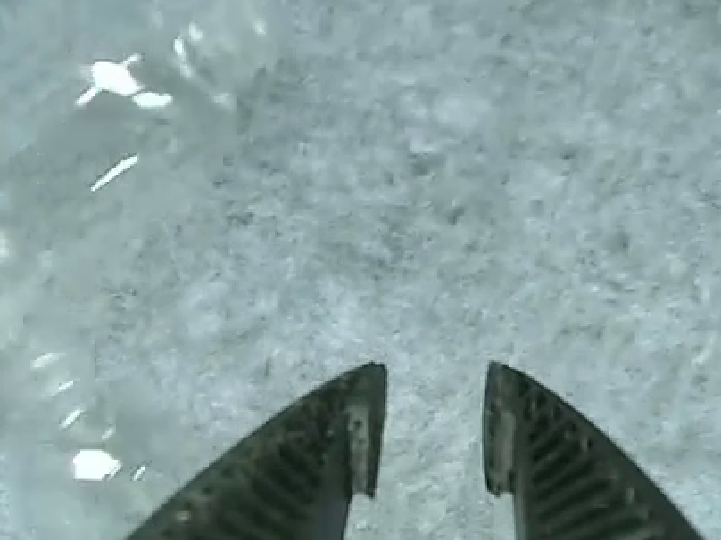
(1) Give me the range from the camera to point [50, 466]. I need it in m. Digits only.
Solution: 0.228
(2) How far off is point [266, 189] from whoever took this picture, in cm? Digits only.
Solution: 19.5
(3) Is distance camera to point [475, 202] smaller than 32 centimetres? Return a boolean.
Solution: true
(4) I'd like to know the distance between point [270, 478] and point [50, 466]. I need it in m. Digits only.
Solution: 0.150
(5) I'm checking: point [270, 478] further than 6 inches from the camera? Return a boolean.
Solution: false
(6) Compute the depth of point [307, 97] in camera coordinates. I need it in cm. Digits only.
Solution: 18.7
